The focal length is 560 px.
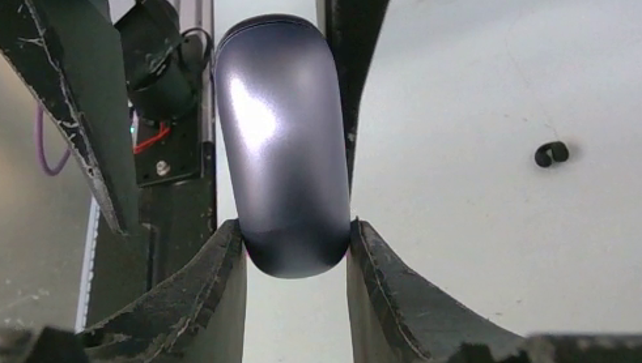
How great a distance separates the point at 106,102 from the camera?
6.28 inches

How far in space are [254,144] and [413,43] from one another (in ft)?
1.623

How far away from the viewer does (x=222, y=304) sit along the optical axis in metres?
0.088

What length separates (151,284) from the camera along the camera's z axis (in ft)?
1.625

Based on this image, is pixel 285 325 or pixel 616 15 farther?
pixel 616 15

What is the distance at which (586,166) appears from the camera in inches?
18.36

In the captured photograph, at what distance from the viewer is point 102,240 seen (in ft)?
1.748

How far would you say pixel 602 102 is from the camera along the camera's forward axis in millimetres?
494

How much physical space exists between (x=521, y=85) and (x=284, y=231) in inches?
17.94

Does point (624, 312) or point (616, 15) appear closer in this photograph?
point (624, 312)

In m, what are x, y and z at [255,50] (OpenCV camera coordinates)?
(-0.014, -0.027, 0.114)

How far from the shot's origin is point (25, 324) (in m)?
0.503

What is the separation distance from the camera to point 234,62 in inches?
4.54

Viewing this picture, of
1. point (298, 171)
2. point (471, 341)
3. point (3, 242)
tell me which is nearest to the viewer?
point (471, 341)

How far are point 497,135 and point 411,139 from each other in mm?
75

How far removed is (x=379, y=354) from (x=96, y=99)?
0.361 ft

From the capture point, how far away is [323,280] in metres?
0.466

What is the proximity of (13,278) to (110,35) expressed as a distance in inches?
17.79

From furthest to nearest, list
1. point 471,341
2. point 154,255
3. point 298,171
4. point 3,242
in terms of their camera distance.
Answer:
point 3,242 > point 154,255 > point 298,171 > point 471,341

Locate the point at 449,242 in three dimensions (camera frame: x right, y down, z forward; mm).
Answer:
(103, 49, 459)

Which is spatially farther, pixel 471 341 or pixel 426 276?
pixel 426 276

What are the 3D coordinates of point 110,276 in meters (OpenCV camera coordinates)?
(-0.193, 0.087, 0.509)

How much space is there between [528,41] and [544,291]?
253 millimetres
